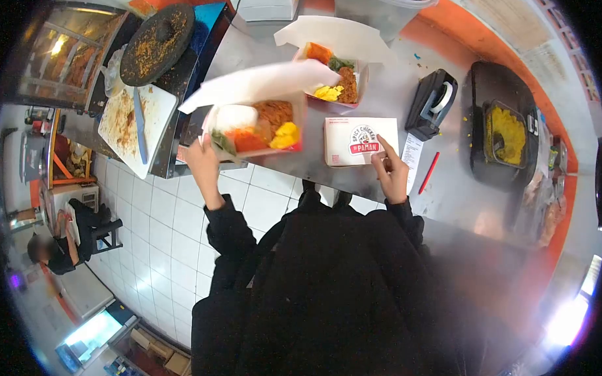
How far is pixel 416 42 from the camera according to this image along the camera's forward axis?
57.6 cm

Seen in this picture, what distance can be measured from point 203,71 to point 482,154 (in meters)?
0.933

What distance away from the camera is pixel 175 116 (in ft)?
1.715

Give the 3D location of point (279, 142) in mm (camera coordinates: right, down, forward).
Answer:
(-41, -86, 373)

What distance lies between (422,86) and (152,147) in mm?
843

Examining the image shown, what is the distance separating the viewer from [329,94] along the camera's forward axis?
0.458 meters

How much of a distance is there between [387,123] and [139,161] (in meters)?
0.770

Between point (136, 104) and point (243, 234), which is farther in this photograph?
point (136, 104)

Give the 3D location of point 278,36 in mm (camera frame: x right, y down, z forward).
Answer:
(-52, -348, 366)

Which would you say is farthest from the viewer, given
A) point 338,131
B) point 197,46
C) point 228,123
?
point 197,46

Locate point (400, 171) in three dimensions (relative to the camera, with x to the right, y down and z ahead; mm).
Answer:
(183, -29, 339)

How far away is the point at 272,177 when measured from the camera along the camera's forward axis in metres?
1.391

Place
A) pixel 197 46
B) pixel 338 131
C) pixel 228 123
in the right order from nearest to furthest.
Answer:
pixel 228 123 < pixel 338 131 < pixel 197 46

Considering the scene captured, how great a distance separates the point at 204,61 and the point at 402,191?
25.87 inches

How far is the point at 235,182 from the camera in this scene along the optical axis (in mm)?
1409

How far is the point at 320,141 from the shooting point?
528 mm

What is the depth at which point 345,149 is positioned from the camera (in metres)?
0.440

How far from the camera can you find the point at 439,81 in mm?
376

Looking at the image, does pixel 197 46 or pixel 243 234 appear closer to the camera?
pixel 243 234

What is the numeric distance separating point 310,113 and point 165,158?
47.0 centimetres

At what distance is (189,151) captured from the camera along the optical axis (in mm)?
331

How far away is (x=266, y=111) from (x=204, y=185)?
0.186 m
